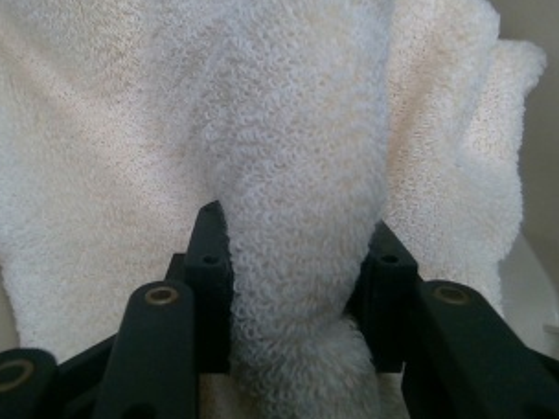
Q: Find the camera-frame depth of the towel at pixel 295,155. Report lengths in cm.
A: About 8.1 cm
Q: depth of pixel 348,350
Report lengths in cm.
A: About 8.0 cm
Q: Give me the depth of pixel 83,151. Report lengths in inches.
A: About 4.3 in
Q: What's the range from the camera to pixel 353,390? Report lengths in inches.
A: About 3.0 in
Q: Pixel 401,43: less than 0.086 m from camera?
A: No
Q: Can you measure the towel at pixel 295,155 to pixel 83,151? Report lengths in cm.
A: About 6.5 cm
